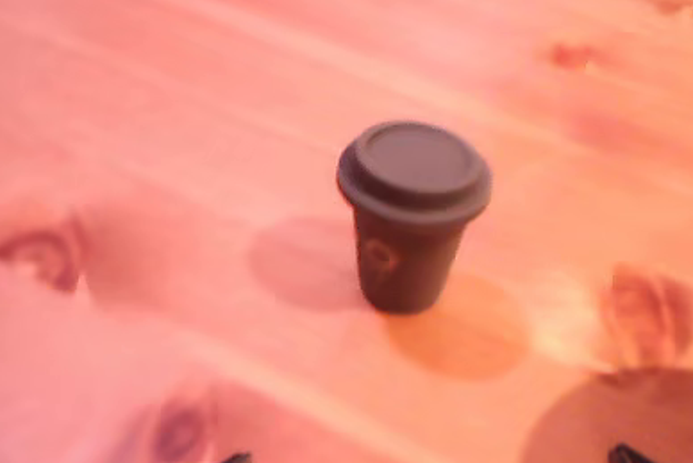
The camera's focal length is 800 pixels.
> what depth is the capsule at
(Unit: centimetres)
18.0 centimeters
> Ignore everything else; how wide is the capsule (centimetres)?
3.3 centimeters
